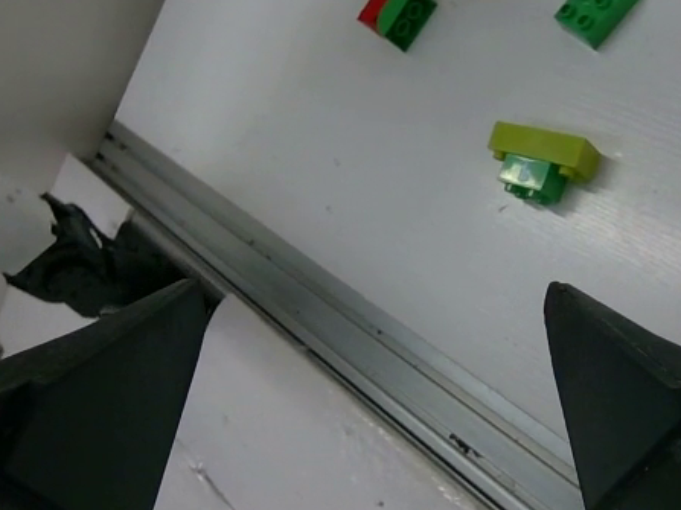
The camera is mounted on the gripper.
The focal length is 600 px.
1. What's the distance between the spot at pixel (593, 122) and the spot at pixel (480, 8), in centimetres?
It comes to 13.7 cm.
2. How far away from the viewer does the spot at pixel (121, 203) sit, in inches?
28.1 in or so.
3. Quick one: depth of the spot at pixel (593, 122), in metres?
Its depth is about 0.369 m.
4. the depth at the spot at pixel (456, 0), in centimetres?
It's 45.5 cm away.
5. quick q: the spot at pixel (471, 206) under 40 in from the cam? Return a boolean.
true
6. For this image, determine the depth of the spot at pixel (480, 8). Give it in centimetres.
Roughly 44.0 cm from the viewpoint.
